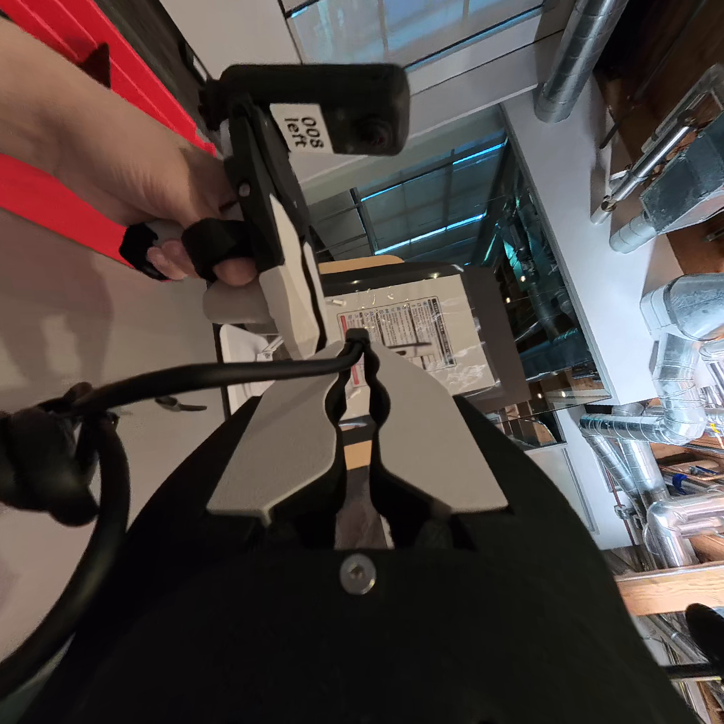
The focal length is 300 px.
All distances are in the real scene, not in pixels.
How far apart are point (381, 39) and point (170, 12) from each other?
155.5 centimetres

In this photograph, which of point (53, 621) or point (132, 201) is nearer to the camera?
point (53, 621)

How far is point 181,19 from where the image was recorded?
6.758 ft

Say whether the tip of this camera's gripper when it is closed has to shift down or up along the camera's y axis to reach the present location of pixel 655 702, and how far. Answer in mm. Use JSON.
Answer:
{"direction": "down", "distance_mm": 52}

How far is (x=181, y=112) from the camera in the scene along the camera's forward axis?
0.40 metres

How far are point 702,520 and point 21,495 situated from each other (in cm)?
386.4

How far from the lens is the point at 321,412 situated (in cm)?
8.9

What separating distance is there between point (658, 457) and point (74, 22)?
15.786 feet

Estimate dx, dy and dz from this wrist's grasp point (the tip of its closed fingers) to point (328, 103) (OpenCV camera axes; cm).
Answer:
(-1.7, -13.8, 2.5)

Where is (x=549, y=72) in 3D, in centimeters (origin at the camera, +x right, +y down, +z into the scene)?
(165.0, -254.7, 267.6)

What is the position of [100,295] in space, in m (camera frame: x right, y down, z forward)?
(-0.289, -0.073, 0.335)

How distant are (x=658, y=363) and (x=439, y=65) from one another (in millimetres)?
3107

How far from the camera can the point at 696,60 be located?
217.0 cm

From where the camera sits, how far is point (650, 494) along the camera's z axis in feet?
8.97

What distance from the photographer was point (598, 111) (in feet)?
8.74

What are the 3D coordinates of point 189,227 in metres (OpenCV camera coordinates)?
(-0.086, -0.067, 0.151)

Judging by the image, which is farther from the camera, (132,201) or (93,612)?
(132,201)

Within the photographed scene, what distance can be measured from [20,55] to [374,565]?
23.9 cm

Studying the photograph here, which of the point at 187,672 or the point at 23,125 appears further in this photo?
the point at 23,125

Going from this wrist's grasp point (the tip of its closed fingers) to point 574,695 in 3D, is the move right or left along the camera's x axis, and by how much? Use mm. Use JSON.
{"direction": "right", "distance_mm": 28}

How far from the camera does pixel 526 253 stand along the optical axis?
402.4 centimetres

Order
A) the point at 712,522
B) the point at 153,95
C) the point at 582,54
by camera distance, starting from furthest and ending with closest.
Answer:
the point at 712,522 → the point at 582,54 → the point at 153,95

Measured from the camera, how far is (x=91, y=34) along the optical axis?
0.32 meters

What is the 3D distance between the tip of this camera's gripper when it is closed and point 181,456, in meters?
0.35

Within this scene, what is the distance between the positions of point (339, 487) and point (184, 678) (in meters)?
0.04

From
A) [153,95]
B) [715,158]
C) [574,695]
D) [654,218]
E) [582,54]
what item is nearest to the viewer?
[574,695]

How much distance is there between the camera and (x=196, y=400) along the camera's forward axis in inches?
17.06
